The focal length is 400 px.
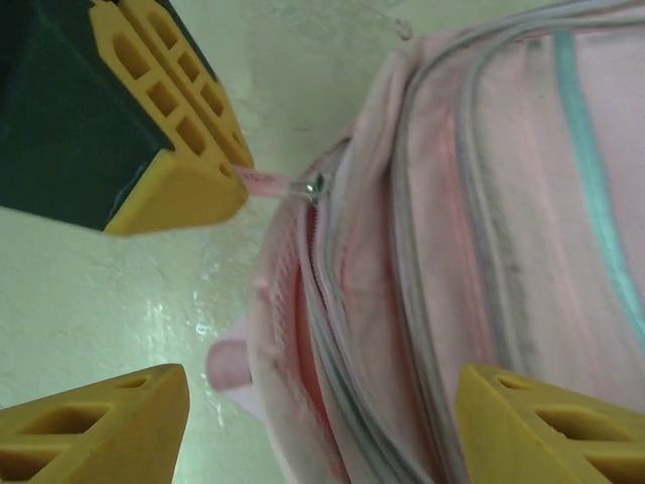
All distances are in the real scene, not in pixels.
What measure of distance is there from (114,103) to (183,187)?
2.6 centimetres

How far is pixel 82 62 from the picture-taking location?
8.0cm

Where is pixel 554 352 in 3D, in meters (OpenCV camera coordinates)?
(0.085, 0.041, 0.143)

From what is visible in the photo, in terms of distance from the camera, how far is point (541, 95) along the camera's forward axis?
7.17 inches

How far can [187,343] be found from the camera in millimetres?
229

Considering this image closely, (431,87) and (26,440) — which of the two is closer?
(26,440)

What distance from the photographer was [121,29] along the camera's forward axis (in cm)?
9.7

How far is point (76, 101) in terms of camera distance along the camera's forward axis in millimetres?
84

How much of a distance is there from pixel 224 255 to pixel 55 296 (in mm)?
110

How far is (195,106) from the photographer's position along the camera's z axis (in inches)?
4.72

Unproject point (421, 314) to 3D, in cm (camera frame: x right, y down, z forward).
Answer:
(4.0, 2.9, 15.7)

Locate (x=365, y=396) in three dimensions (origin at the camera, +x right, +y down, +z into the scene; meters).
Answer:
(0.015, 0.053, 0.134)

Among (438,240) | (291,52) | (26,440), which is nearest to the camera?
(26,440)

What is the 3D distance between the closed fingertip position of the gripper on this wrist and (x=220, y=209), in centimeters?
6.2

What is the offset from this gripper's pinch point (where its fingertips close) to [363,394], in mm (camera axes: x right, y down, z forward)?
(14, 19, 40)

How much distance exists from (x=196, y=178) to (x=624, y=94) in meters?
0.19

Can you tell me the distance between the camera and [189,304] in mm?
237

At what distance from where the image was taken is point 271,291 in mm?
146

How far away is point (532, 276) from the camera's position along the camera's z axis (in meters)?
0.15

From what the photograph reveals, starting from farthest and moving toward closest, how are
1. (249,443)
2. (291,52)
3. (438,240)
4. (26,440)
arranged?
(291,52), (249,443), (438,240), (26,440)

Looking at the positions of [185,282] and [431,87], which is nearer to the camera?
[431,87]

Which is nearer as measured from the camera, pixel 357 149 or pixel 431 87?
pixel 357 149

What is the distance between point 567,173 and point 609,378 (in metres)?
0.08

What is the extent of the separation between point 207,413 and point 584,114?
0.24 metres

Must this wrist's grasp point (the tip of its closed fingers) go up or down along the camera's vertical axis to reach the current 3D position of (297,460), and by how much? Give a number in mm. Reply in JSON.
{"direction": "down", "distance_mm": 39}

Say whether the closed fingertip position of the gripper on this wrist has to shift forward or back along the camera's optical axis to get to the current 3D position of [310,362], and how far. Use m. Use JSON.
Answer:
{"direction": "forward", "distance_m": 0.047}
